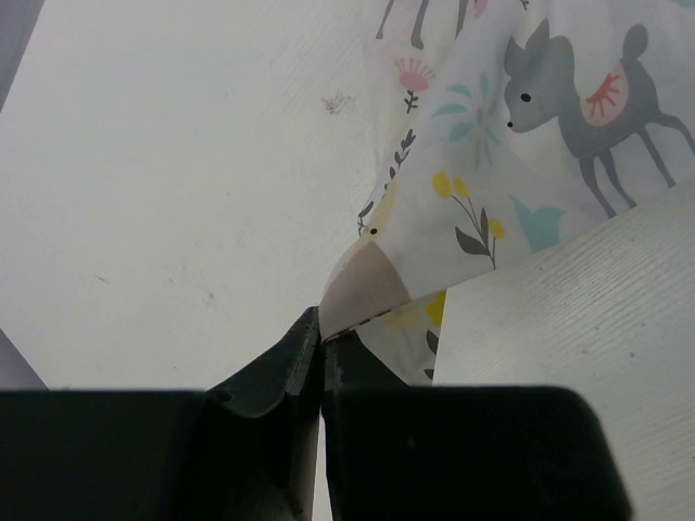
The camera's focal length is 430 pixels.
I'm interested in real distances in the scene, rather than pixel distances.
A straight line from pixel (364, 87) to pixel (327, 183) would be 68 mm long.
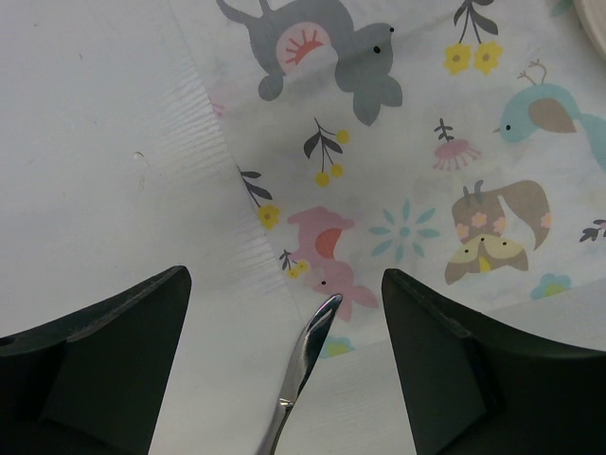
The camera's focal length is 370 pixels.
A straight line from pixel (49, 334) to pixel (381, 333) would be 198 mm long.
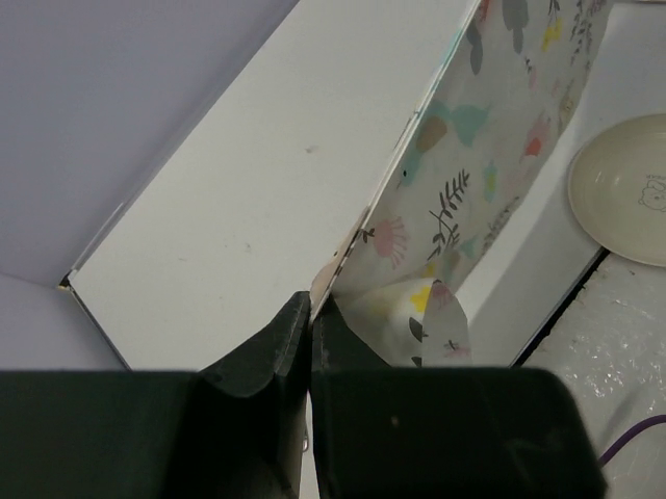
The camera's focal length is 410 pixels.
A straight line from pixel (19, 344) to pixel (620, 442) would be 800 mm long.
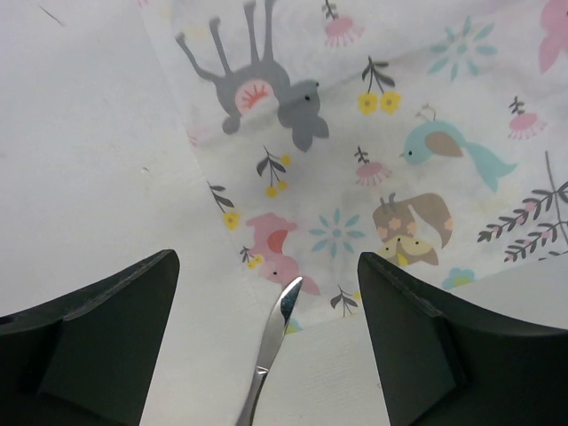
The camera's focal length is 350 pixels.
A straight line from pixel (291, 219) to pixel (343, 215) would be 37 mm long.
